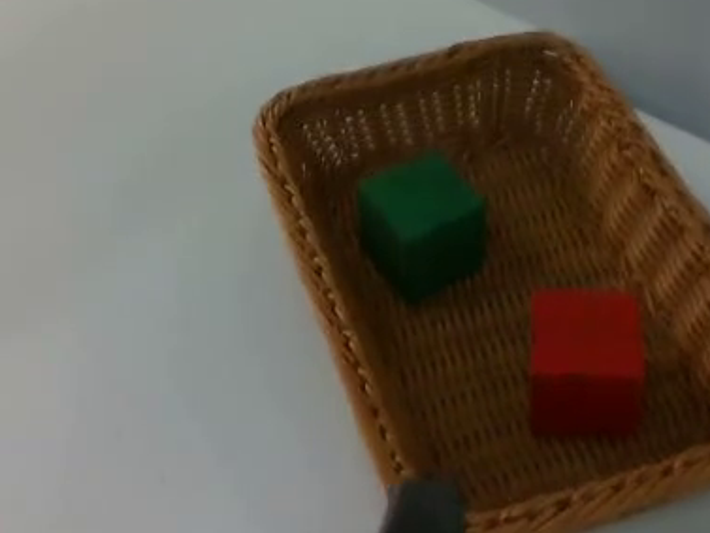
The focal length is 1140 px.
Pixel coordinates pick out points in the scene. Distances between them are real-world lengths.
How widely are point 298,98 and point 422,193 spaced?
0.318ft

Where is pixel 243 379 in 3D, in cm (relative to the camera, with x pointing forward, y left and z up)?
(58.4, 5.6, -5.7)

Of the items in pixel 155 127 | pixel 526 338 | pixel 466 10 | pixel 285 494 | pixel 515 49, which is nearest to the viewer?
pixel 285 494

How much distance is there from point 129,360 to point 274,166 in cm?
12.5

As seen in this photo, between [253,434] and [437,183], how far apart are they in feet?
0.51

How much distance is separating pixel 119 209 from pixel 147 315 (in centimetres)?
8.2

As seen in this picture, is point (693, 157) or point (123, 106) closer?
point (693, 157)

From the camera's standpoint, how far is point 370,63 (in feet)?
2.43

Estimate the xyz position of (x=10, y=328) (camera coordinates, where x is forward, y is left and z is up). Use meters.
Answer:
(0.613, 0.181, -0.033)

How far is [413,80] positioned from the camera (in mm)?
635

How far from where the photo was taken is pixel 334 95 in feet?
2.06

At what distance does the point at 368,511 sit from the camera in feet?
1.75

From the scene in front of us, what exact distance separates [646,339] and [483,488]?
0.12 meters

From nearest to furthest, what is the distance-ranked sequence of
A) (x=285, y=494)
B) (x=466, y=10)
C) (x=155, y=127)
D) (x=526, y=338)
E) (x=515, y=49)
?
1. (x=285, y=494)
2. (x=526, y=338)
3. (x=515, y=49)
4. (x=155, y=127)
5. (x=466, y=10)

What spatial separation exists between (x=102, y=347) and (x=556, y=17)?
357mm

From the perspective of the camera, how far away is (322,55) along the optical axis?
0.75m

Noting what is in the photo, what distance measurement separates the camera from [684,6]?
0.66m

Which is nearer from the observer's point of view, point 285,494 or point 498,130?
point 285,494

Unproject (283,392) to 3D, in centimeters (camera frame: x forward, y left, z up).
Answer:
(57.7, 3.6, -6.3)

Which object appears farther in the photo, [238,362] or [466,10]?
[466,10]

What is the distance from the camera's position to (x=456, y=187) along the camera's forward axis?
576 millimetres

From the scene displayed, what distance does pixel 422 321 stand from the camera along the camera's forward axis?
1.929ft

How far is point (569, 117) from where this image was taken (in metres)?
0.64
